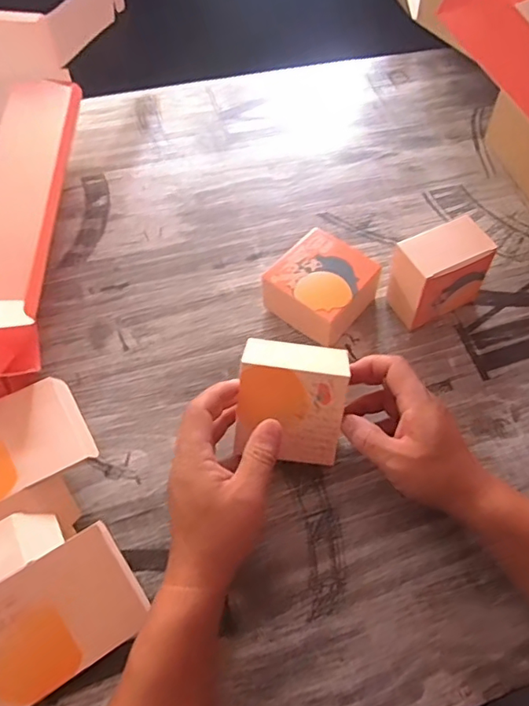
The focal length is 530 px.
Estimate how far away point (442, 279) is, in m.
0.509
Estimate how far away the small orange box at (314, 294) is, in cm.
53.9
